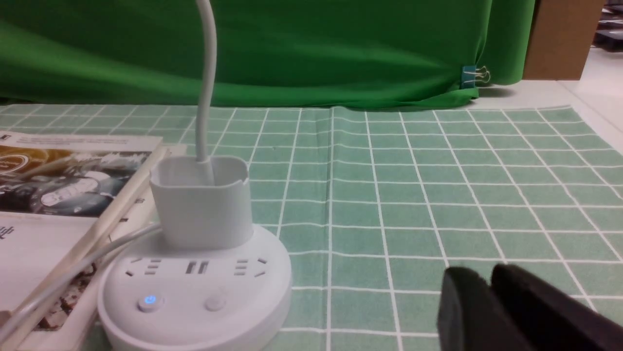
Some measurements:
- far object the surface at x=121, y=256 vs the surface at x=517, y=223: surface at x=517, y=223
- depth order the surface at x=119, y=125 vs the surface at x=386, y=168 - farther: surface at x=119, y=125
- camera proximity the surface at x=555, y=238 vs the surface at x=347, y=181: surface at x=555, y=238
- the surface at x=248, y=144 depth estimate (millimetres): 537
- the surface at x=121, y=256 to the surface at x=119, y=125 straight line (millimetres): 290
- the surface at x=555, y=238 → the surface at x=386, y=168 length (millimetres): 177
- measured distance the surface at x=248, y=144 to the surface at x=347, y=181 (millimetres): 143
